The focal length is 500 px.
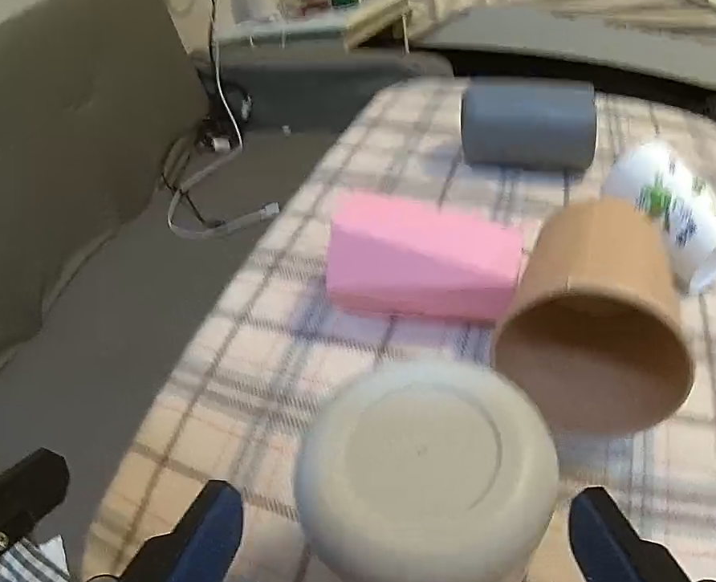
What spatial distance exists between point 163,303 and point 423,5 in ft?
4.085

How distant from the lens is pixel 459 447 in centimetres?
11.0

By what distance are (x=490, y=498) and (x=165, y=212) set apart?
81.8 centimetres

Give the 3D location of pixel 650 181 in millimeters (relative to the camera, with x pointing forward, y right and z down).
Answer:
(254, 171, -70)

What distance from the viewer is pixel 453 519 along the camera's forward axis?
0.327 ft

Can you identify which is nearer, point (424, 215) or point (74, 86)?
point (424, 215)

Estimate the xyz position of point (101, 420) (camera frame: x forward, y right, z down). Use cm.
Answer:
(51.9, -30.9, 14.2)

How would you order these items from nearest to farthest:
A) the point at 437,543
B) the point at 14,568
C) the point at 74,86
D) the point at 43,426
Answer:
the point at 437,543
the point at 14,568
the point at 43,426
the point at 74,86

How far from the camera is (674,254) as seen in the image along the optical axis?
244 millimetres

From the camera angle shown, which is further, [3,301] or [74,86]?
[74,86]

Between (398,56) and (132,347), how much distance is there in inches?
25.70

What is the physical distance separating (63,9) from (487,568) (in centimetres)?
95.5

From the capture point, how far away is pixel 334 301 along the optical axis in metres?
0.274

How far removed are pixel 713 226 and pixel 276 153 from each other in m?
0.777

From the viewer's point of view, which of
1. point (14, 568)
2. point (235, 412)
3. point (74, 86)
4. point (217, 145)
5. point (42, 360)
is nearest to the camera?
point (235, 412)

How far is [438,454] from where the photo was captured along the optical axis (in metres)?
0.110

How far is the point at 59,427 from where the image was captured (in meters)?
0.522

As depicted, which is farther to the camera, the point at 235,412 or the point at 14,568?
the point at 14,568

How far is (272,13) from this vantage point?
115.3cm

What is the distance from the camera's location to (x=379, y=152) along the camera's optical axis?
16.68 inches

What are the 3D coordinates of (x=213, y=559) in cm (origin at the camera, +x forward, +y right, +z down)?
(9.0, -3.2, 5.5)

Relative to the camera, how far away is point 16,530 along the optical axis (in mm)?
99
